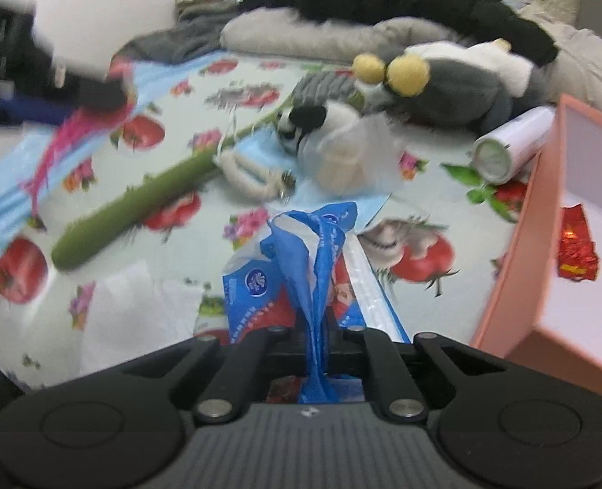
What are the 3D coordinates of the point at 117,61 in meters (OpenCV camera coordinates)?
(-0.567, -0.550, 0.765)

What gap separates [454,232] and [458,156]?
0.135 meters

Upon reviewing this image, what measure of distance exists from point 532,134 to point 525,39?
26.3 cm

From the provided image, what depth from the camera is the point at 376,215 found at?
1.011 feet

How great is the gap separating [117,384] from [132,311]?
8.62 inches

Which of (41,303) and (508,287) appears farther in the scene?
(41,303)

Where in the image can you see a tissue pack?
(288, 280)

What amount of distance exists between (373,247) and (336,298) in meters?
0.158

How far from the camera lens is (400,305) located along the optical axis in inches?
9.61

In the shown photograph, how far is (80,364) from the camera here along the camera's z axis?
21.7 cm

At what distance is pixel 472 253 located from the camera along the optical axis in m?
0.272

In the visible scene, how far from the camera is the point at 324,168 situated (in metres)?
0.309

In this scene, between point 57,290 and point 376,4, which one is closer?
point 57,290

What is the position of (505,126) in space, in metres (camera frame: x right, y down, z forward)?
(0.247, -0.142, 0.321)

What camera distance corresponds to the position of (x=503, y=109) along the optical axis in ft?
1.179

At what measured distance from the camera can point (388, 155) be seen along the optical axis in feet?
0.995

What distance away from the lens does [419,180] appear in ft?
1.117

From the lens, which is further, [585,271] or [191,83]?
[191,83]
